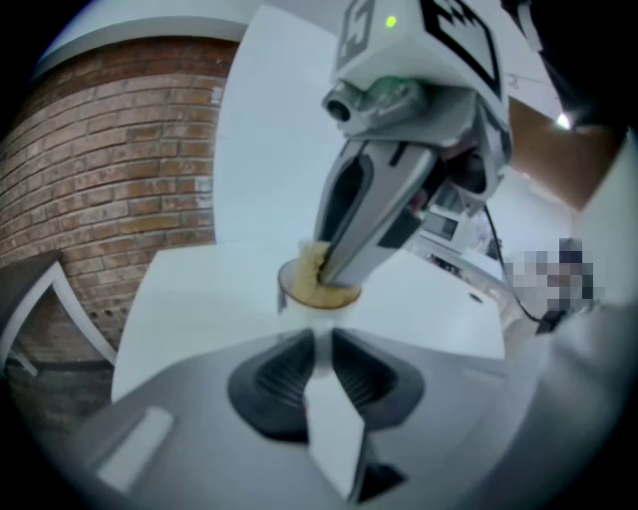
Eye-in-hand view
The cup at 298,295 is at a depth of 11.7 cm.
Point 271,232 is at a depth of 41.9 cm.
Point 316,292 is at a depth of 10.7 cm.
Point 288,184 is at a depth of 38.4 cm.
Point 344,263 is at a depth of 8.4 cm.
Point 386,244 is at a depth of 7.5 cm.
